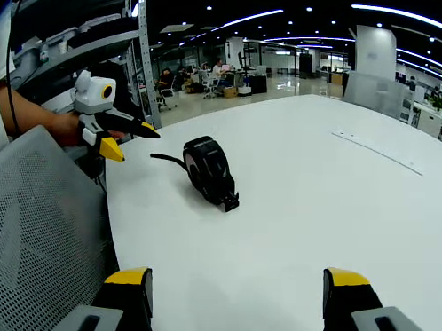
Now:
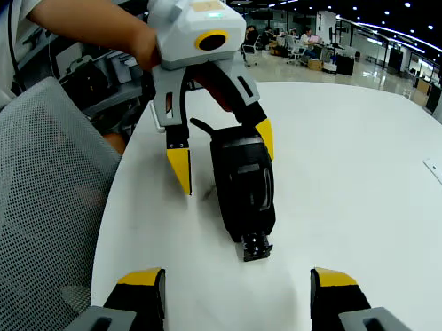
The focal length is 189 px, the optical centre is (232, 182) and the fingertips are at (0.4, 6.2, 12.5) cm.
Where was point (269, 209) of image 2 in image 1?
[228, 176]
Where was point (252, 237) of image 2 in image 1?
[224, 194]
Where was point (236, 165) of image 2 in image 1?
[204, 153]
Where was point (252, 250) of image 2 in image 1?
[227, 202]
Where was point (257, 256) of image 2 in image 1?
[231, 205]
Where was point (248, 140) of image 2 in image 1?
[206, 141]
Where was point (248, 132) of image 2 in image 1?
[205, 138]
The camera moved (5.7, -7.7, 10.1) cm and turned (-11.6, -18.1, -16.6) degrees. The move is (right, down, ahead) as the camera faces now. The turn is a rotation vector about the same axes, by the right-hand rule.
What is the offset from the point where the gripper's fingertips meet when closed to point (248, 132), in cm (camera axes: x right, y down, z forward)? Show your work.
In image 1: (205, 138)
Lens distortion: small
Corrected for the turn = (205, 138) rotated by (11.6, 18.1, 16.6) degrees = (286, 97)
Parallax in x = 286 - 248 = 38 px
Pixels from centre = 286 - 232 = 54 px
Depth = (focal length * move right - pixels from centre * move ahead) / parallax = (189 * 5.7 - 54 * 10.1) / 38 = (1077.3 - 545.4) / 38 = 531.9 / 38 = 14.0 cm
Right of the camera = (x - centre x) * depth / focal length = (248 - 232) * 14.0 / 189 = 1.2 cm
Down from the camera = (y - centre y) * depth / focal length = (132 - 182) * 14.0 / 189 = -3.7 cm
From the fingertips = (right, down, depth) - fingertips = (1.2, -3.7, 14.0) - (0.4, 6.2, 12.5) = (0.8, -9.9, 1.5) cm
Between the fingers? no
